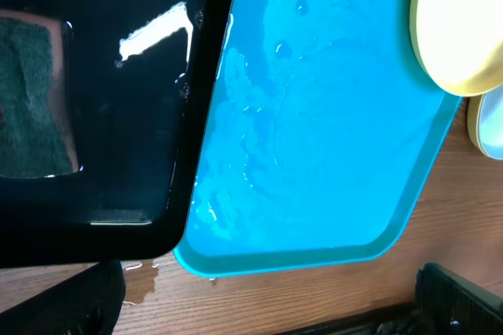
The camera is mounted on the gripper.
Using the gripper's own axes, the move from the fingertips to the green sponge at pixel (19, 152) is 145 mm to the left, 4 mm up and 88 mm forward.
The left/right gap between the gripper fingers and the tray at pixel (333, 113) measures 59 mm to the right.
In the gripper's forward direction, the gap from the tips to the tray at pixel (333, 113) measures 212 mm.
